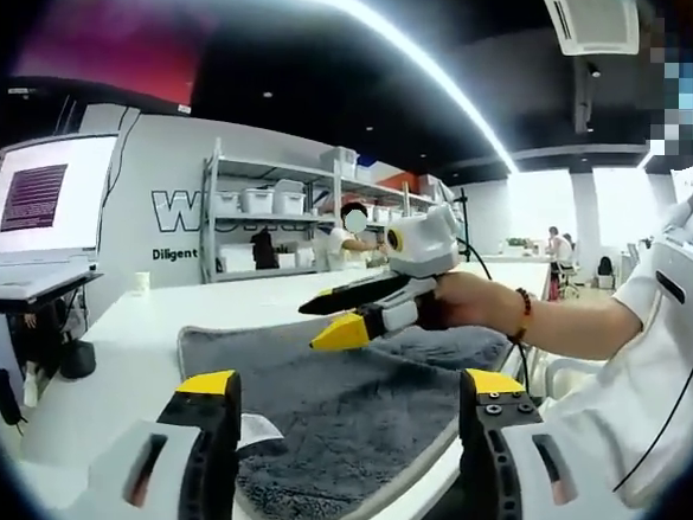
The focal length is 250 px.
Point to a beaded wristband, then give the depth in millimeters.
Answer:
(525, 318), 242 millimeters

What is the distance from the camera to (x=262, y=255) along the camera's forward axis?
263.8cm

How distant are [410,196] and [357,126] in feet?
5.020

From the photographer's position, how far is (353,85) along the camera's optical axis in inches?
92.52

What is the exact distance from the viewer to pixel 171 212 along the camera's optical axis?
217.3 centimetres

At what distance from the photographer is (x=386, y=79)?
2.255 m

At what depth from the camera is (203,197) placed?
7.958 ft

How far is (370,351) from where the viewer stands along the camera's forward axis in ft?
0.960

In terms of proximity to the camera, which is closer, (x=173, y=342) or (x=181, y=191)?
(x=173, y=342)

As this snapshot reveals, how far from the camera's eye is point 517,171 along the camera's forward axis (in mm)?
4312

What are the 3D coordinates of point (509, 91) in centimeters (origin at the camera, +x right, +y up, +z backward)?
(212.6, 220.4, -218.8)

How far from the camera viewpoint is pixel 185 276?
2307 millimetres

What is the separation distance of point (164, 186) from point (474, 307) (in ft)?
9.546

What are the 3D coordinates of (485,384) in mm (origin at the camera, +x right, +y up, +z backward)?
(60, -53, -86)

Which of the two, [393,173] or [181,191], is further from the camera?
[393,173]

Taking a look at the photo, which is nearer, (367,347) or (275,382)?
(275,382)

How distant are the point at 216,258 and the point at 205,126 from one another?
5.376 ft

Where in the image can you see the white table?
(117, 353)

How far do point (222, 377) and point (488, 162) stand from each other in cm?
554.1
